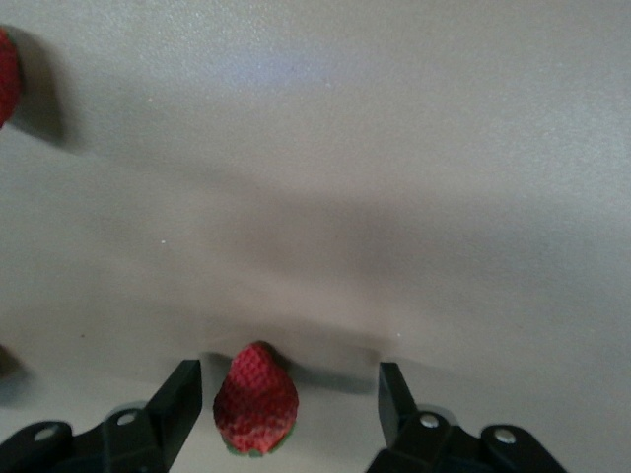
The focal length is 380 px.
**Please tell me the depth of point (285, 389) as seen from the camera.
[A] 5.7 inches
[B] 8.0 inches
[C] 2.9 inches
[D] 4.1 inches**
A

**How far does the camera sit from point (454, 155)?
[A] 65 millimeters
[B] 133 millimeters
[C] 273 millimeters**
B

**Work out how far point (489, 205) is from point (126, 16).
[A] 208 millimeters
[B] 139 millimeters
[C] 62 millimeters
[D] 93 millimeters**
B

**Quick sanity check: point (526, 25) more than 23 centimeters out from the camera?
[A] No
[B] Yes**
A

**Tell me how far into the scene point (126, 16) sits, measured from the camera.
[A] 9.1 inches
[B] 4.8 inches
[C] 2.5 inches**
B

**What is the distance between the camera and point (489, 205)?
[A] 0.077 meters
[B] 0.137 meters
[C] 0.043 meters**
B

